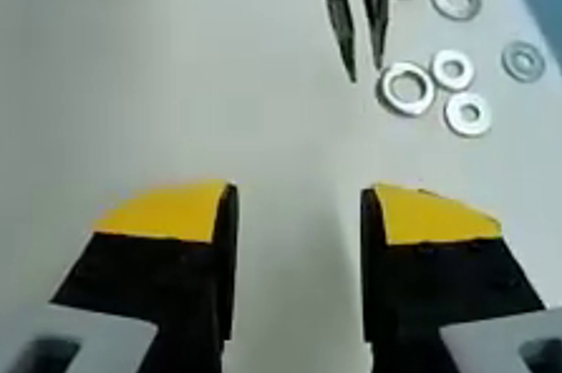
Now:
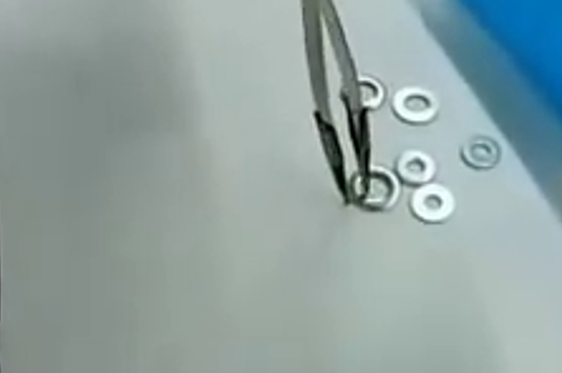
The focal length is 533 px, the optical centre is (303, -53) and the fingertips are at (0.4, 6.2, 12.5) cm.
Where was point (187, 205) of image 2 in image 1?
[182, 85]
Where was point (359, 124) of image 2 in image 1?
out of view
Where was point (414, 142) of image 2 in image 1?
[453, 40]
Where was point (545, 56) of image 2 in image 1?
out of view
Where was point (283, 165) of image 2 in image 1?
[294, 46]
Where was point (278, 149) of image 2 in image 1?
[290, 28]
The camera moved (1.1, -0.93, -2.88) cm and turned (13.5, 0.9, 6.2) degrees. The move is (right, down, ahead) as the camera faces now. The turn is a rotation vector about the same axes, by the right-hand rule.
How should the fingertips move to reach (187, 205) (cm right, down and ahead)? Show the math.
Match in image 1: (182, 85)
Lens distortion: too large to triangulate
Depth by eye ≈ 17.2 cm
Right of the camera ≈ -4.1 cm
Down from the camera ≈ 9.3 cm
Offset = (right, down, depth) - fingertips = (-4.1, 9.3, 17.2) - (0.4, 6.2, 12.5) = (-4.5, 3.1, 4.7) cm
Between the fingers? no
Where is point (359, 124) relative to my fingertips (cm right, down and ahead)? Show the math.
Match in image 1: out of view, so can't triangulate
Depth by eye ≈ 15.2 cm
Right of the camera ≈ 1.7 cm
Down from the camera ≈ 5.3 cm
Offset = (right, down, depth) - fingertips = (1.7, 5.3, 15.2) - (0.4, 6.2, 12.5) = (1.3, -0.9, 2.7) cm
Between the fingers? no
